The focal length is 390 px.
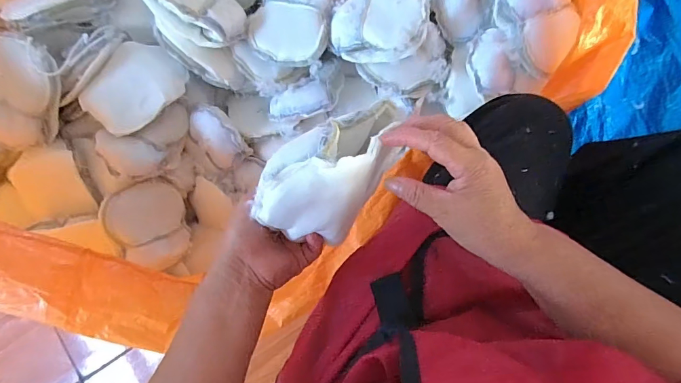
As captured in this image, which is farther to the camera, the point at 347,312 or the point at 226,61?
the point at 226,61

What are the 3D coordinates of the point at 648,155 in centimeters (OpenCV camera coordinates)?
(34.0, -3.9, 42.8)

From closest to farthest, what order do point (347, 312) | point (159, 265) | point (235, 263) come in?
1. point (235, 263)
2. point (347, 312)
3. point (159, 265)

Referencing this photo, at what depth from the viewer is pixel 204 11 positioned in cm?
62.4

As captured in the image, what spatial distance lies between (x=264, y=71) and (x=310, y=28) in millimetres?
110

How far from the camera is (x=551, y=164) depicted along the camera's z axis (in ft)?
1.46

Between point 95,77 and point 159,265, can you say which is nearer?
point 95,77

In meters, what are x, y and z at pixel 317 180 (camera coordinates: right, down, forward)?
(-0.018, -0.009, 0.315)

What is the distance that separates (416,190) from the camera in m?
0.33

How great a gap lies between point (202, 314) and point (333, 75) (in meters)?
0.52

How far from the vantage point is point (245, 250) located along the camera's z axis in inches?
14.13

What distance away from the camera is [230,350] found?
0.34 m

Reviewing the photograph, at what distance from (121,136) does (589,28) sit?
2.394 ft

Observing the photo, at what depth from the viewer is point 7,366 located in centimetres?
94.5

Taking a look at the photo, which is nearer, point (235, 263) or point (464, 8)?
point (235, 263)

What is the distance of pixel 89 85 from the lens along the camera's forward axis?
64.5 cm

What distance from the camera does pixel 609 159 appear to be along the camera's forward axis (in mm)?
458

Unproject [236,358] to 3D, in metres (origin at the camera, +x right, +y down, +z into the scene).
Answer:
(-0.092, 0.147, 0.342)

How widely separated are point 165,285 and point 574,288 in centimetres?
52.5

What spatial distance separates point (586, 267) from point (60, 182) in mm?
811

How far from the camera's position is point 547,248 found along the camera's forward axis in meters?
0.31

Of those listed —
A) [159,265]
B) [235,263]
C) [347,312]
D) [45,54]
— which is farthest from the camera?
[159,265]

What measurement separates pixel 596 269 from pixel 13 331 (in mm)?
1216
